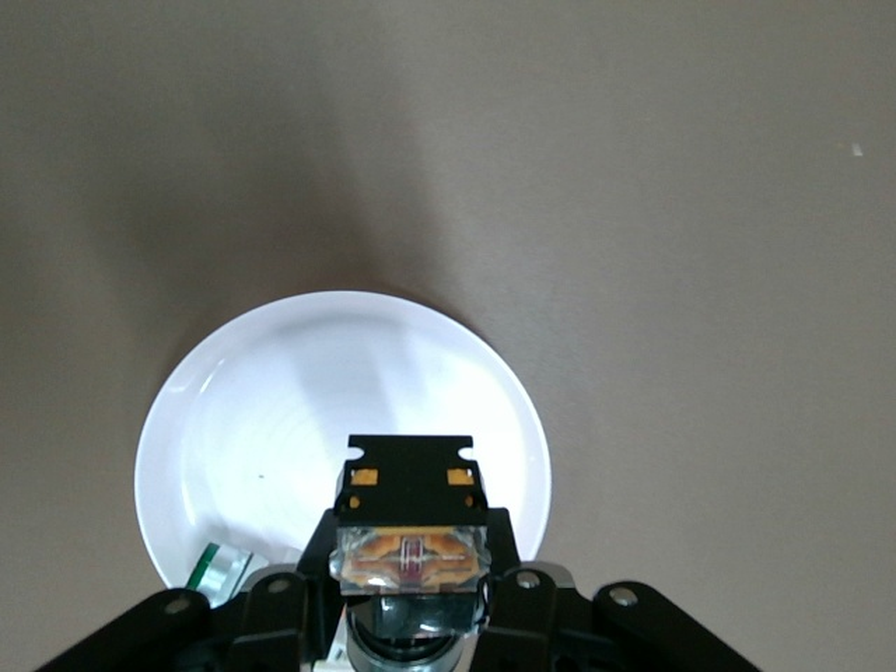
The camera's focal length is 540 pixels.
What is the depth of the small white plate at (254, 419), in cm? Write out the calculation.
Physical span ≈ 17.5 cm
Edge pixels: (138, 447), (536, 416)
Span in pixels = √((536 − 138)² + (447 − 416)²) = 399 px
Depth = focal length × physical span ÷ span in pixels = 540 × 17.5 ÷ 399 = 23.7 cm
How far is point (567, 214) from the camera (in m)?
0.247
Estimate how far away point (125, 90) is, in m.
0.221
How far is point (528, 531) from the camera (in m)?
0.260
